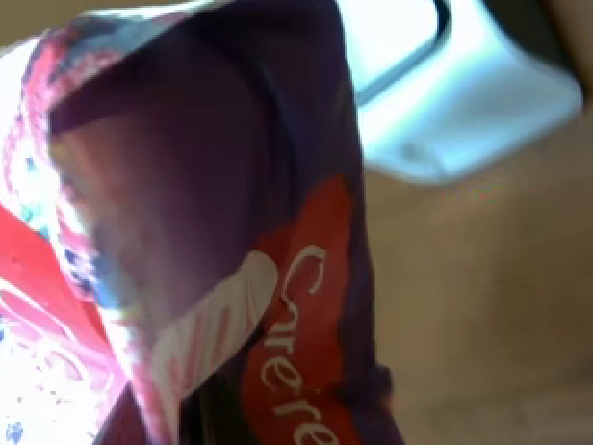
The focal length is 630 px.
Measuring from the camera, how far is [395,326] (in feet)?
1.157

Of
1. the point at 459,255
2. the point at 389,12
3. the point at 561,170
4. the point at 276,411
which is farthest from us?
the point at 459,255

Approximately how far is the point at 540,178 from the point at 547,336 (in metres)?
0.066

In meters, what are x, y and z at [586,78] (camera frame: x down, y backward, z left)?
(-0.060, -0.278, -0.117)

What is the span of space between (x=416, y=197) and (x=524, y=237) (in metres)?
0.065

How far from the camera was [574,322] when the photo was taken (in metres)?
0.276

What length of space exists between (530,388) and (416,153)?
0.109 m

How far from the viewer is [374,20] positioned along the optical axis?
26.9cm

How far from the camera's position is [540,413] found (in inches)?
11.25

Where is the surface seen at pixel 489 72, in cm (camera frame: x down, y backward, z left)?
(-5.7, -24.8, -7.1)

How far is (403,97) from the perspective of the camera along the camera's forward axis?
0.876 ft

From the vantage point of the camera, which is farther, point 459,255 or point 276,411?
point 459,255

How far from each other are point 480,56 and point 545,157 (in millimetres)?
69

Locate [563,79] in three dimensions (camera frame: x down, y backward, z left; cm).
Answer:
(-5.6, -26.3, -10.2)

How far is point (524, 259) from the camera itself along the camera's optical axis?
29.5 cm

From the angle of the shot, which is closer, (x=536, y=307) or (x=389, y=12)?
(x=389, y=12)

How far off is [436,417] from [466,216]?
9.8 centimetres

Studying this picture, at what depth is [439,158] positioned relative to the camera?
0.294 m

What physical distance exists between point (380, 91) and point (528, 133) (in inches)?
2.51

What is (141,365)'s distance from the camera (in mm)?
70

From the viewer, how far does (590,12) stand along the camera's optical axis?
27.8 centimetres

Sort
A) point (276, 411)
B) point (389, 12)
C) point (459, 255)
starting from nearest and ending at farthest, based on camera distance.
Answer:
point (276, 411)
point (389, 12)
point (459, 255)

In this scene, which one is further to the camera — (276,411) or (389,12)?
(389,12)
